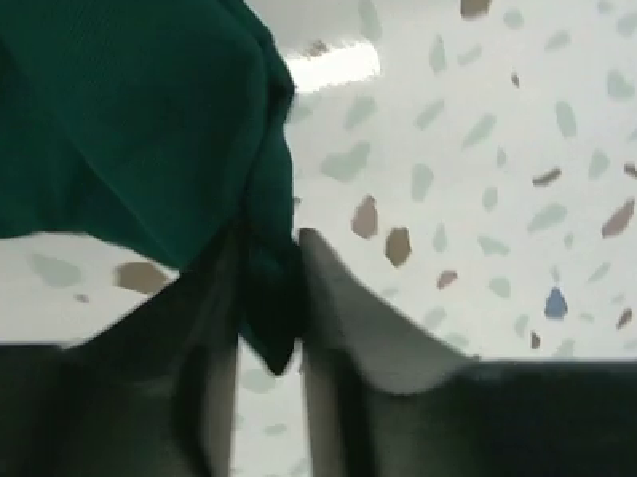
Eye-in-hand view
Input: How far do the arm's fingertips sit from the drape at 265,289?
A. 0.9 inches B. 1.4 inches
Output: A
